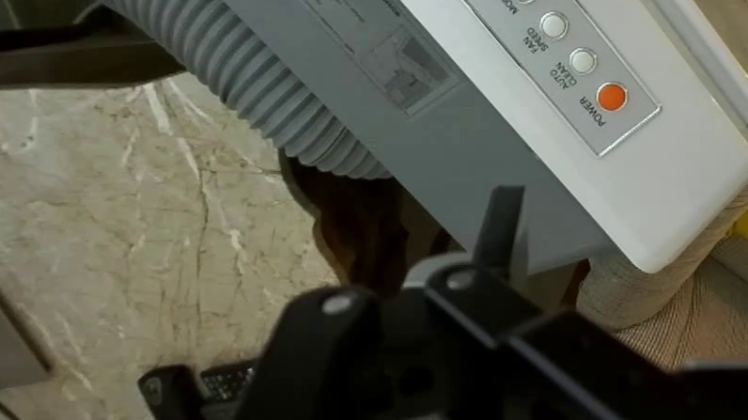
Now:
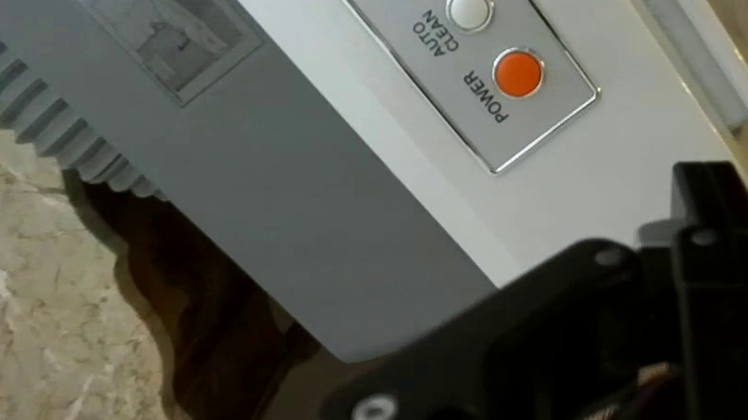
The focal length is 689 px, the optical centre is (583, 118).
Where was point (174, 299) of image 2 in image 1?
[346, 254]
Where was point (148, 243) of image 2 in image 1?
[330, 212]
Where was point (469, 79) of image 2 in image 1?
[582, 101]
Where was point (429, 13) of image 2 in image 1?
[559, 64]
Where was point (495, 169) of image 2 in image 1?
[598, 154]
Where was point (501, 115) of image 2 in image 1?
[601, 121]
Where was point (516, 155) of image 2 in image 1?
[611, 146]
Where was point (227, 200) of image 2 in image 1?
[429, 175]
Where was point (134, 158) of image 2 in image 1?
[374, 149]
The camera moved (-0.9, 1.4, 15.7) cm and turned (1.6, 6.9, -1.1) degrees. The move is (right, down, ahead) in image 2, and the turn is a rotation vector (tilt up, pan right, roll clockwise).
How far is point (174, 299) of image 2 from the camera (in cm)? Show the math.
Match in image 1: (346, 254)
Lens distortion: small
Without the rotation = (346, 254) rotated by (-1.6, -6.9, 1.1) degrees = (244, 276)
Parallax in x = 244 - 174 = 70 px
Pixels from centre = 244 - 583 = -339 px
Depth = (focal length · move right - pixels from centre · move ahead) / parallax = (689 · (-0.9) - (-339) · 15.7) / 70 = (-620.1 - (-5322.3)) / 70 = 4702.2 / 70 = 67.2 cm
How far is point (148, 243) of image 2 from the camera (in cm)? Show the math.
Match in image 1: (330, 212)
Lens distortion: small
Without the rotation = (330, 212) rotated by (-1.6, -6.9, 1.1) degrees = (228, 231)
Parallax in x = 228 - 148 = 80 px
Pixels from centre = 228 - 583 = -355 px
Depth = (focal length · move right - pixels from centre · move ahead) / parallax = (689 · (-0.9) - (-355) · 15.7) / 80 = (-620.1 - (-5573.5)) / 80 = 4953.4 / 80 = 61.9 cm
